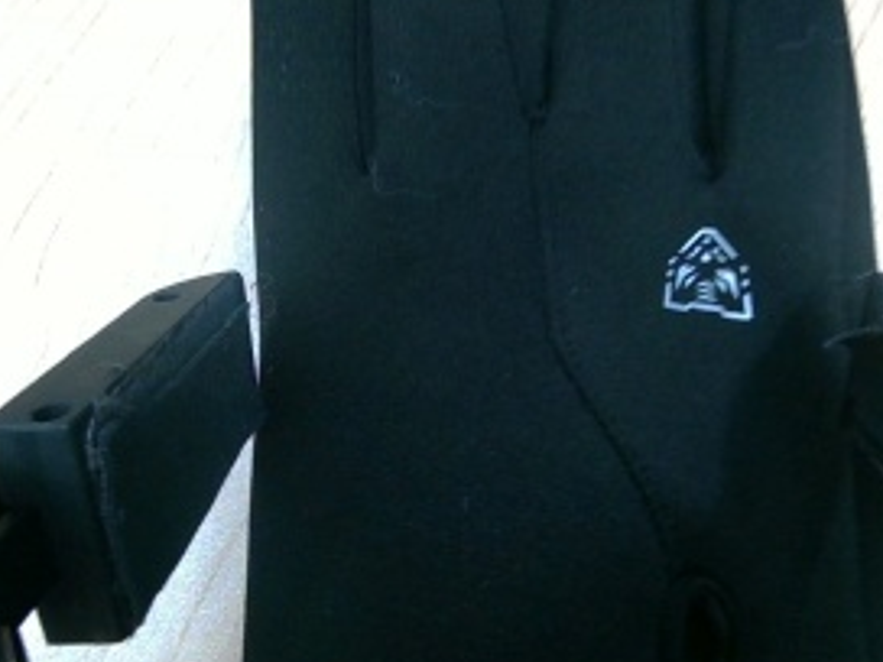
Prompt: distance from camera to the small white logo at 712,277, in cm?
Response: 11.2 cm

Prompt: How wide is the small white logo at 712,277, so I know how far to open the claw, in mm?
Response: 13 mm

